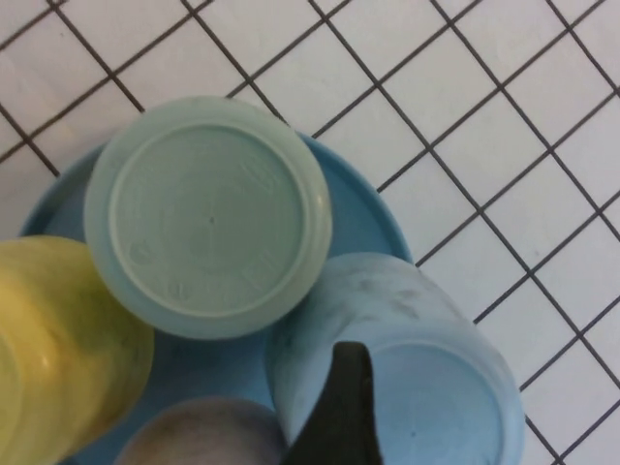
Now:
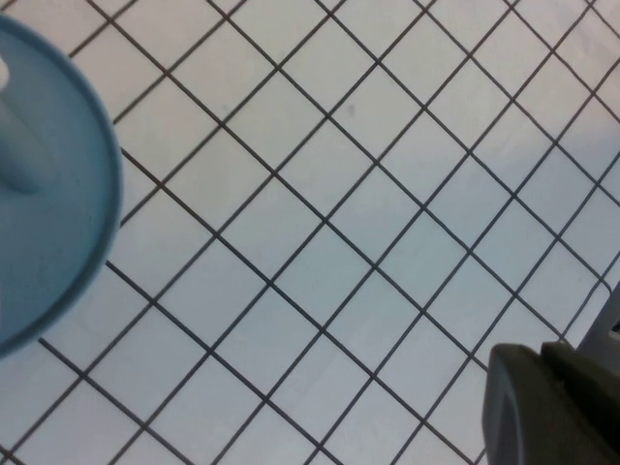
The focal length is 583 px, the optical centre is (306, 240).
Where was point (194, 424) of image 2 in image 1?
out of view
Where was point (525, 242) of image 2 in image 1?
out of view
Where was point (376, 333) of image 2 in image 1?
out of view
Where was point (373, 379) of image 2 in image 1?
out of view
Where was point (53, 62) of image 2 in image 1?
[364, 196]
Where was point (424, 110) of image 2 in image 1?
out of view
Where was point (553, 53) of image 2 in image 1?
out of view
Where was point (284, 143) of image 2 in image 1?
[583, 298]
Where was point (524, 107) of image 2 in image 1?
out of view
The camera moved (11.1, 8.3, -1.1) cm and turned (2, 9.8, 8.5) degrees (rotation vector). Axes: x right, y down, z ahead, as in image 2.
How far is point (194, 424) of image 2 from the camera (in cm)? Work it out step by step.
Match in image 1: out of view, so can't triangulate
Depth by eye ≈ 31.9 cm
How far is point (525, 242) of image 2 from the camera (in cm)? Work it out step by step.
Match in image 1: out of view, so can't triangulate
Depth by eye ≈ 39.1 cm
